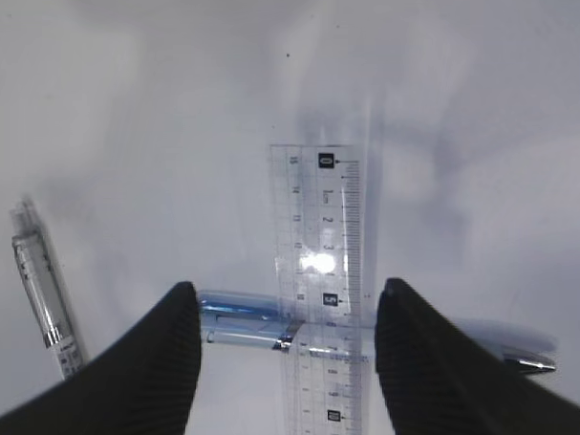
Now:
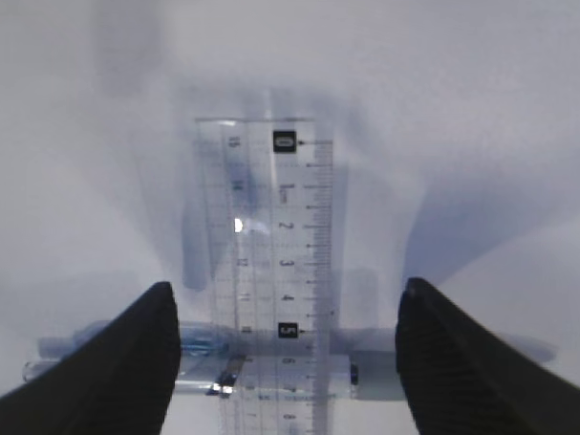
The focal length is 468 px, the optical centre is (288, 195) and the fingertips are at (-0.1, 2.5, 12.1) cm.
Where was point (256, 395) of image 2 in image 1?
[308, 351]
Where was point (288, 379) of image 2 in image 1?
[331, 339]
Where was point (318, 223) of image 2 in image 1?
[350, 218]
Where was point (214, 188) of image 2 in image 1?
[280, 191]
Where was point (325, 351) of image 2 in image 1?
[358, 318]
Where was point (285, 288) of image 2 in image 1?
[328, 266]
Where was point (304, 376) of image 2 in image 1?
[342, 338]
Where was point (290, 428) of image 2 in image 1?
[333, 382]
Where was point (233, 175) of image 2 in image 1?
[293, 183]
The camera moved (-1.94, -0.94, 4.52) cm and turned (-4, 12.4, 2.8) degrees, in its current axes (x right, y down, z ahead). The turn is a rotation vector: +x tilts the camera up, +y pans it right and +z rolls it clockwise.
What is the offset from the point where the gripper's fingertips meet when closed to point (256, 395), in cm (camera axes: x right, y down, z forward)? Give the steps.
Same point in image 1: (308, 351)
Lens distortion: small
Without the rotation = (308, 351) rotated by (4, -12.4, -2.8) degrees = (213, 318)
Disparity in y = 318 − 395 = -77 px
Pixels from centre = 318 − 195 = 123 px
Depth = (focal length × move down − pixels from centre × move ahead) / disparity = (468 × (-0.94) − 123 × 4.52) / (-77) = (-439.92 − 555.96) / (-77) = -995.88 / (-77) = 12.9 cm
Right of the camera = (x − centre x) × depth / focal length = (256 − 288) × 12.9 / 468 = -0.9 cm
Down from the camera = (y − centre y) × depth / focal length = (395 − 195) × 12.9 / 468 = 5.5 cm
From the fingertips = (right, down, depth) − fingertips = (-0.9, 5.5, 12.9) − (-0.1, 2.5, 12.1) = (-0.8, 3.0, 0.8) cm
Between the fingers? no
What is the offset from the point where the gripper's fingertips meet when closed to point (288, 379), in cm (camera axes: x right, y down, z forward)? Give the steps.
Same point in image 1: (331, 339)
Lens distortion: small
Without the rotation = (331, 339) rotated by (4, -12.4, -2.8) degrees = (236, 304)
Disparity in y = 304 − 379 = -75 px
Pixels from centre = 304 − 195 = 109 px
Depth = (focal length × move down − pixels from centre × move ahead) / disparity = (468 × (-0.94) − 109 × 4.52) / (-75) = (-439.92 − 492.68) / (-75) = -932.6 / (-75) = 12.4 cm
Right of the camera = (x − centre x) × depth / focal length = (288 − 288) × 12.4 / 468 = 0.0 cm
Down from the camera = (y − centre y) × depth / focal length = (379 − 195) × 12.4 / 468 = 4.9 cm
From the fingertips = (right, down, depth) − fingertips = (0.0, 4.9, 12.4) − (-0.1, 2.5, 12.1) = (0.1, 2.4, 0.3) cm
Between the fingers? no
